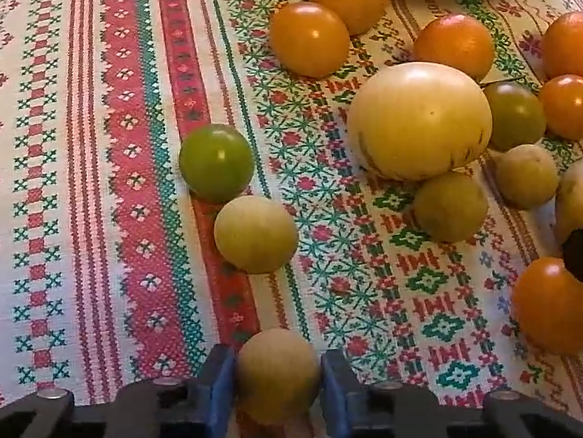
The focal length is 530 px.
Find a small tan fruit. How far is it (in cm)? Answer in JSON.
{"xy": [527, 170], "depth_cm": 19.1}
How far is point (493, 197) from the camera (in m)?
0.209
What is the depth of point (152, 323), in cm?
17.5
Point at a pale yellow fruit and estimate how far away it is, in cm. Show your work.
Position in the image: (254, 231)
Opposite edges: (214, 221), (295, 248)
Size in pixels = √((295 - 214)² + (248 - 221)²) = 85 px
Physical size ≈ 2.9 cm
Depth = focal length × physical size / size in pixels = 530 × 2.9 / 85 = 18.1 cm
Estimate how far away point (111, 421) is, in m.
0.084
